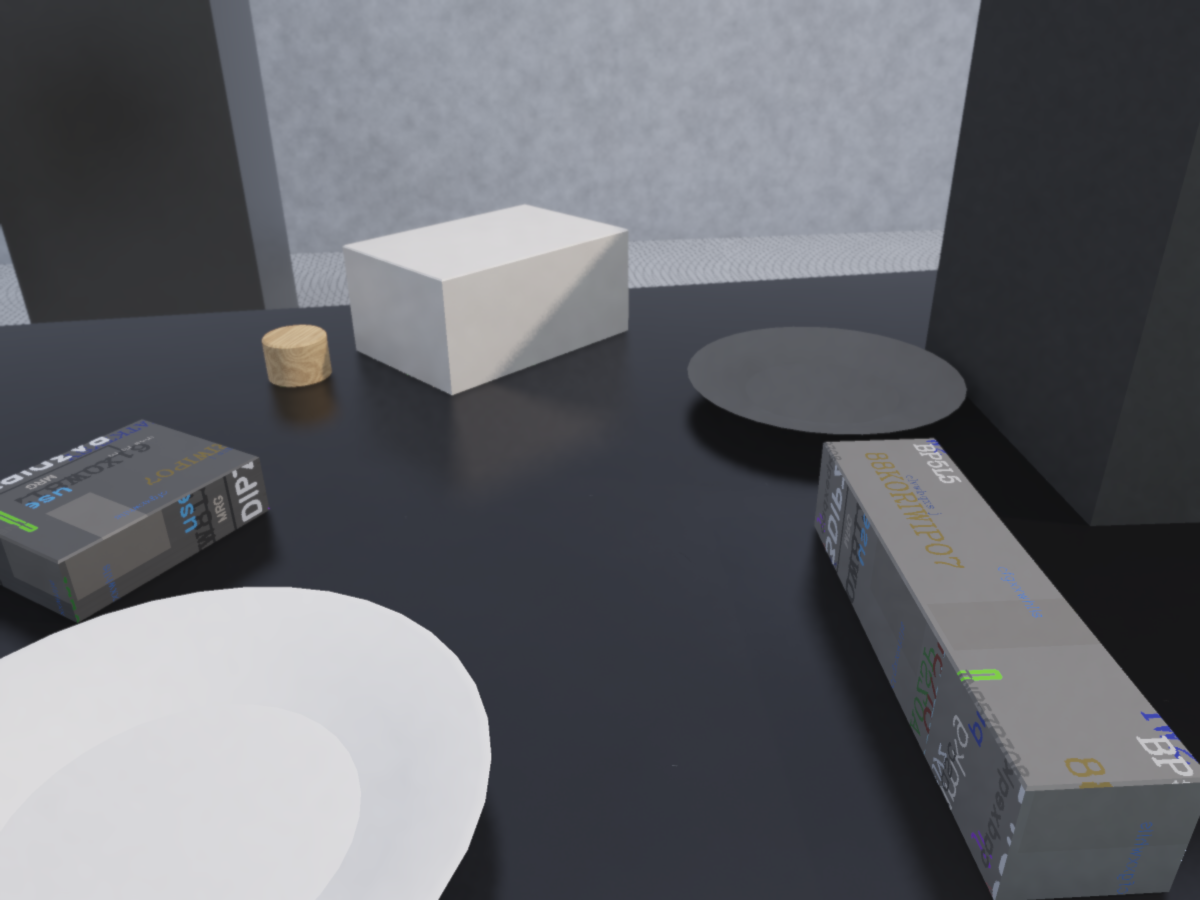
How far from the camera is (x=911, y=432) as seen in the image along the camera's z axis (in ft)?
1.579

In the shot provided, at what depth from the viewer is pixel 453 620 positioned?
0.348 m

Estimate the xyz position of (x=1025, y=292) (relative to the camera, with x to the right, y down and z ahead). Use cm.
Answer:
(20.3, -7.5, 45.1)

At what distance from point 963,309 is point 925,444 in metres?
0.173

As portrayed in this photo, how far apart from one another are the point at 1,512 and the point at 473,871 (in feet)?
0.801

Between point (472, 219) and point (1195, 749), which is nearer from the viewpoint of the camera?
point (1195, 749)

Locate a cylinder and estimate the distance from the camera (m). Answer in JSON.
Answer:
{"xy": [297, 356], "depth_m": 0.530}

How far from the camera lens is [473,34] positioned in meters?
3.118

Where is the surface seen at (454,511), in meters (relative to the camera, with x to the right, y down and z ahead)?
(-0.064, 0.027, 0.417)

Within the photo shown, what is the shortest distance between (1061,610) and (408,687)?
0.200 meters

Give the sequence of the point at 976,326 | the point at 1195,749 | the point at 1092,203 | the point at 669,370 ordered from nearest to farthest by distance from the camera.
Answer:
the point at 1195,749 < the point at 1092,203 < the point at 976,326 < the point at 669,370

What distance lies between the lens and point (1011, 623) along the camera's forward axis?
0.915 ft

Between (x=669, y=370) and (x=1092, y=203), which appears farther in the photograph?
(x=669, y=370)

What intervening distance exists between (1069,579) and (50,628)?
384mm

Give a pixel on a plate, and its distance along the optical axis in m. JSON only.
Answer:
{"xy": [826, 380], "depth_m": 0.531}

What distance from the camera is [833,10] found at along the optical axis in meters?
3.198

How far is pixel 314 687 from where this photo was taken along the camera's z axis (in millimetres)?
305

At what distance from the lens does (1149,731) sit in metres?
0.240

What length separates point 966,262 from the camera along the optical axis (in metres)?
0.515
